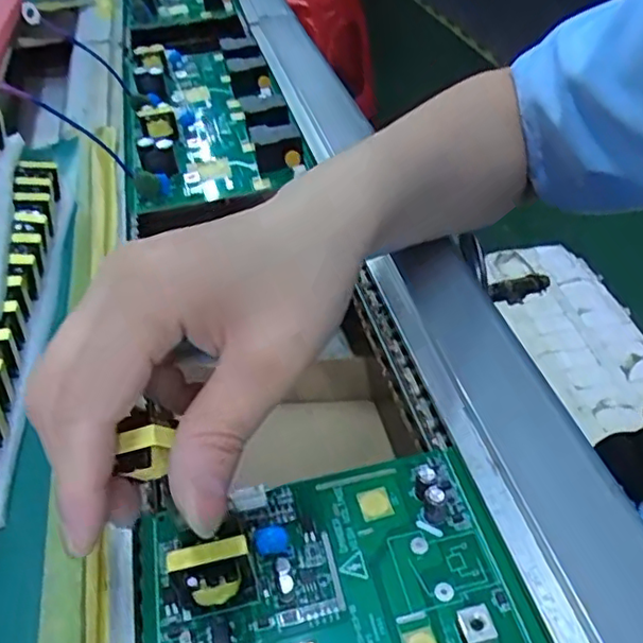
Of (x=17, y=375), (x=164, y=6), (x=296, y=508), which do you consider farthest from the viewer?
(x=164, y=6)

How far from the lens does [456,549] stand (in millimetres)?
226

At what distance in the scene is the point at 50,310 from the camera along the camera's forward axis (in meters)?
0.312

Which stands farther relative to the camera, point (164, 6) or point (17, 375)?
point (164, 6)

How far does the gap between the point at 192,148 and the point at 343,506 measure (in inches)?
11.93

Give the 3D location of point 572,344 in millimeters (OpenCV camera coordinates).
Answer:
(370, 34, 955)

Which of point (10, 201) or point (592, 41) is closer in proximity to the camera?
point (592, 41)

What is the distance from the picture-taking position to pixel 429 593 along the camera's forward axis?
215mm

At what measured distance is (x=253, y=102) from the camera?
0.465 metres

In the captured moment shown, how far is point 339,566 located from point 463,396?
0.288ft

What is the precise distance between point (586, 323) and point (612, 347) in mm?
57

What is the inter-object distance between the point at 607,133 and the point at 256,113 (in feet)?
0.818

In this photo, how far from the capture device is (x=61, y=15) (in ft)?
2.364

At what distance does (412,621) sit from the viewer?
0.208m

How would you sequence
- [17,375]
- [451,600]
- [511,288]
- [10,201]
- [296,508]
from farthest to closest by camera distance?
[511,288]
[10,201]
[17,375]
[296,508]
[451,600]

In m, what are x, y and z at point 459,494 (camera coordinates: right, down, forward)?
(0.052, 0.065, 0.241)

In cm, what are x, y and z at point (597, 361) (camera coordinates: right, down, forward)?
(39.6, 5.7, 92.7)

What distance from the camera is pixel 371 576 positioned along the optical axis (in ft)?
0.723

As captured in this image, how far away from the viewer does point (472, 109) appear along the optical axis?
0.354 meters

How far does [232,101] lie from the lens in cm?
51.4

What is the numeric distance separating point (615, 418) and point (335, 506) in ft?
2.372

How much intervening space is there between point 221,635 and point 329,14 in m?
1.921

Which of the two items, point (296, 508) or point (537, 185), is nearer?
point (296, 508)
